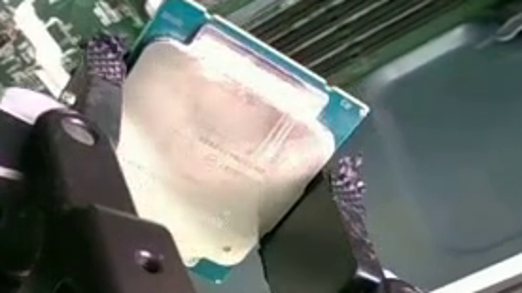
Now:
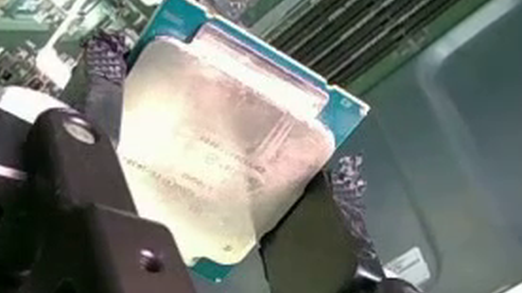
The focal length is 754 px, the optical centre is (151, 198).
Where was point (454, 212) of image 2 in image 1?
[384, 221]
